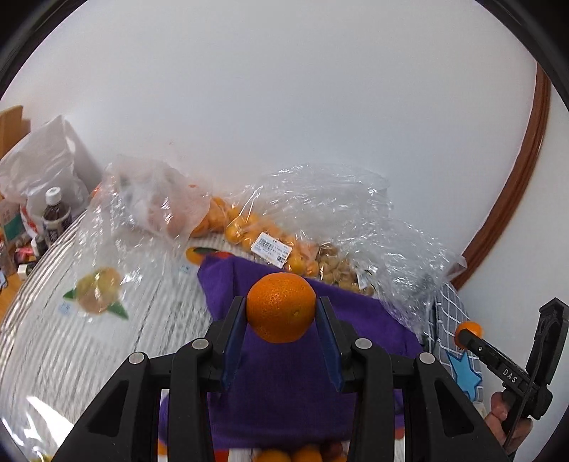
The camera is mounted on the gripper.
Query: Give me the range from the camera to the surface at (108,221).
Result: 19.8 cm, roughly.
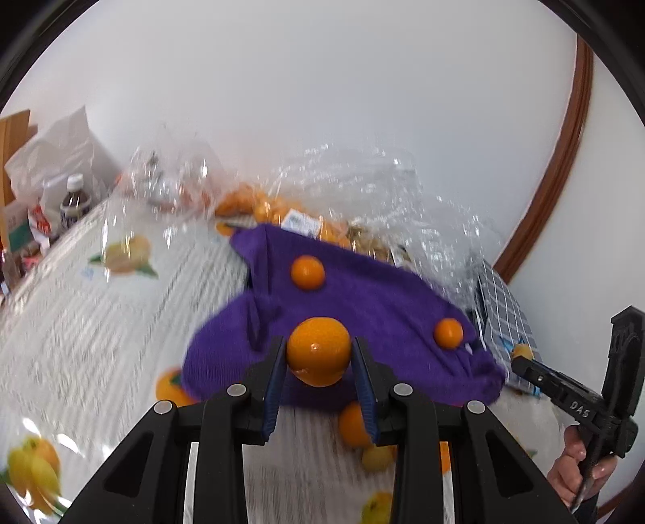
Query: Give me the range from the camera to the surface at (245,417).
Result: 7.1 cm, roughly.
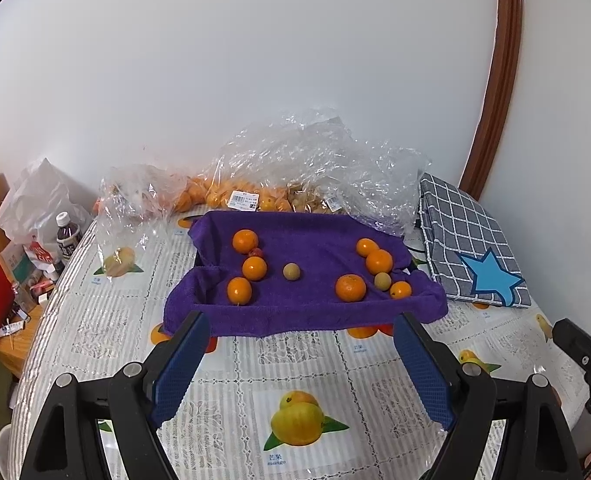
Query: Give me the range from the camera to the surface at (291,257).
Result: 42.5 cm, roughly.
